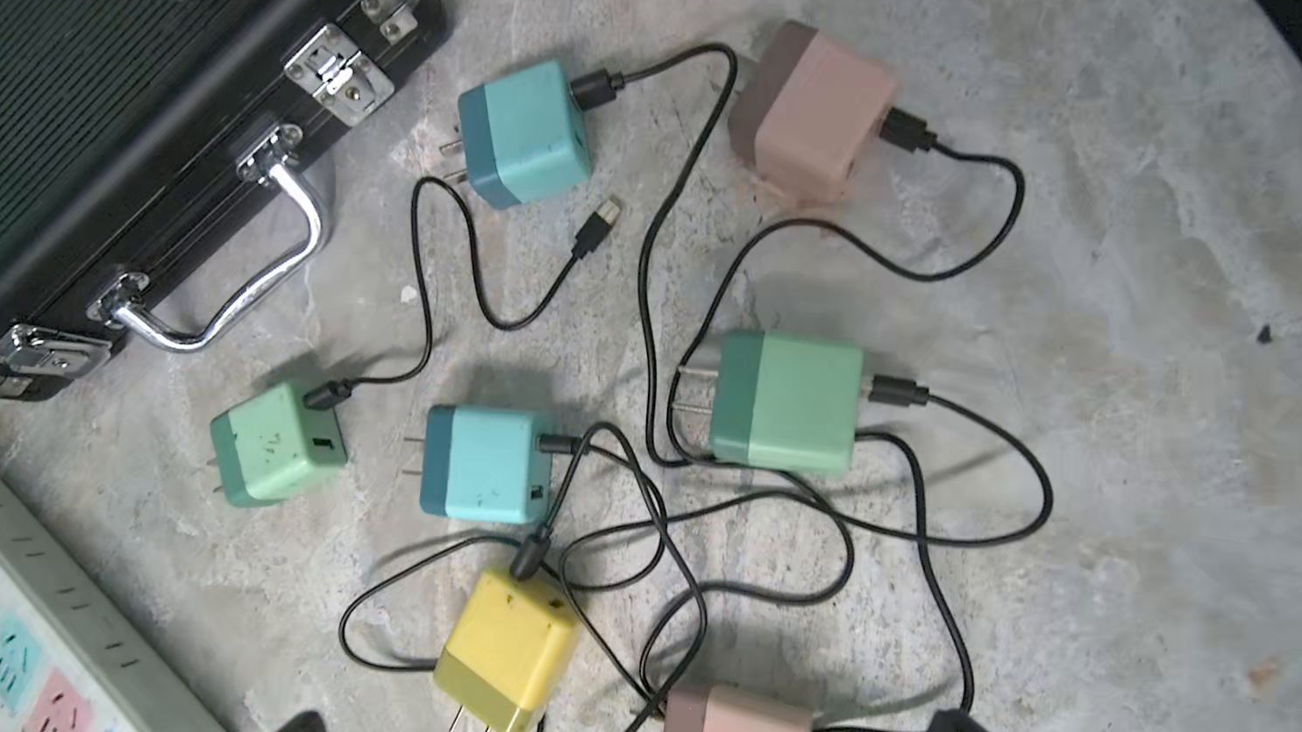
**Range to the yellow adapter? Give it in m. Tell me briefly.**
Depth: 0.217 meters.

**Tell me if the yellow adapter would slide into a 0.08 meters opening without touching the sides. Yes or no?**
yes

